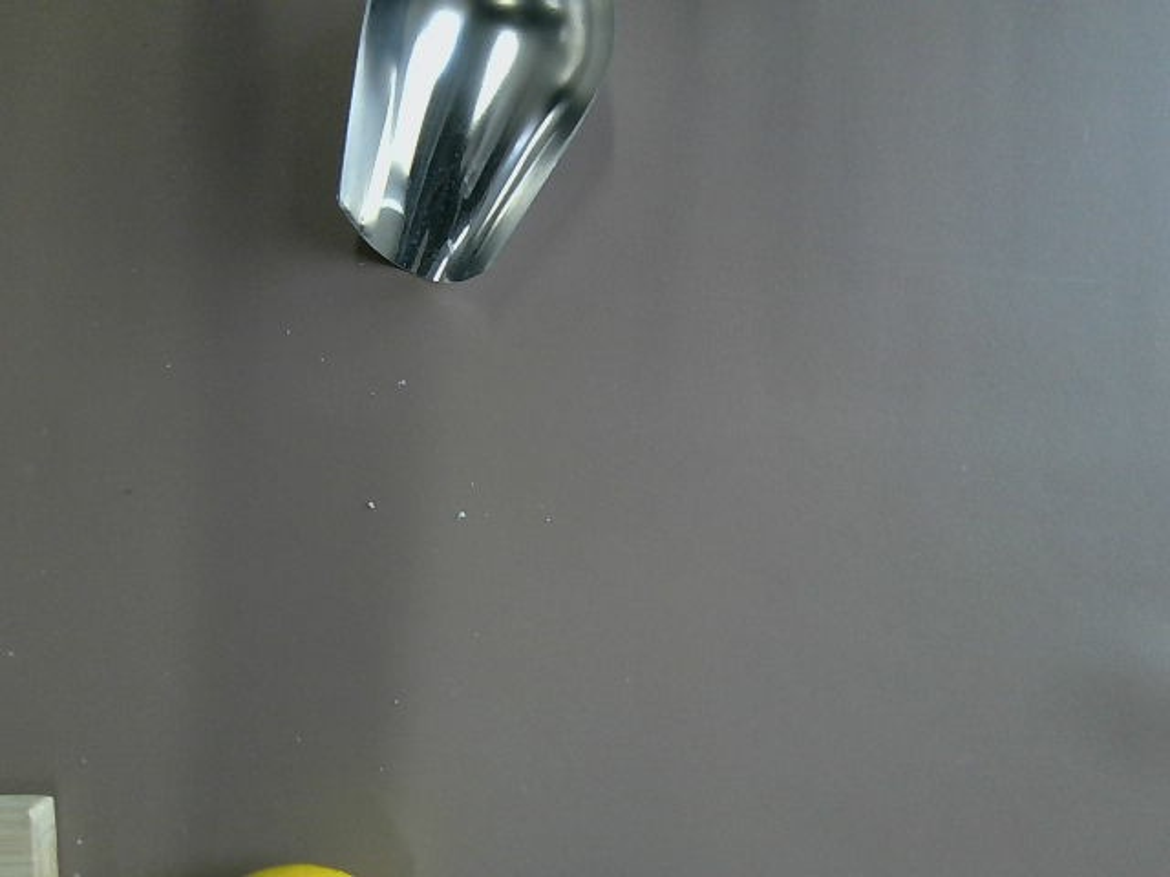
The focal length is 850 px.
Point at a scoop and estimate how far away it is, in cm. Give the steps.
Pixel: (472, 90)
Edge pixels: (349, 116), (566, 146)
Span in the image = sqrt((566 - 349)**2 + (146 - 116)**2) = 219 px
Physical span ~ 8.7 cm
Distance = focal length * physical span / span in the image = 850 * 8.7 / 219 = 33.8 cm
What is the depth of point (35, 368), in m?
0.367
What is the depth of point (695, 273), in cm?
36.7
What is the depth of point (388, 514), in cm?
37.0
